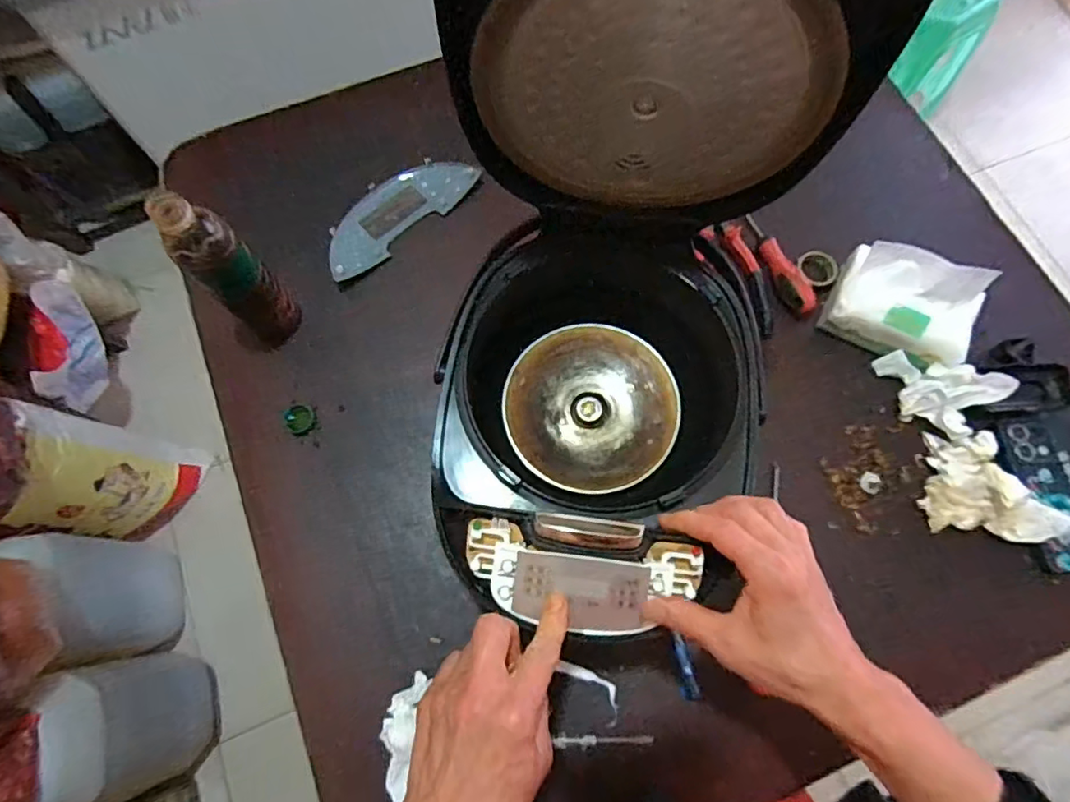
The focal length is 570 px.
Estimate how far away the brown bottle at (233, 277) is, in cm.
56.8
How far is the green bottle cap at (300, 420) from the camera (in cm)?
63.5
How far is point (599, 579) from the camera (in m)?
0.408
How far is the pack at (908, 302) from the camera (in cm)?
62.2
